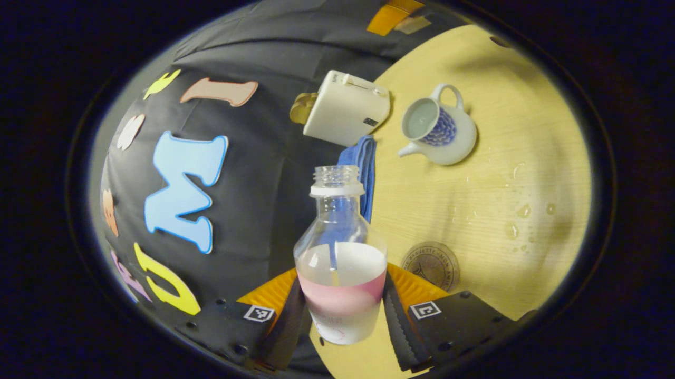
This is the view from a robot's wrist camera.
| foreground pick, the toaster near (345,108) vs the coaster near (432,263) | the coaster |
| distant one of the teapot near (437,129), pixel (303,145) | pixel (303,145) |
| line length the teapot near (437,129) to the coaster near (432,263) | 18 cm |
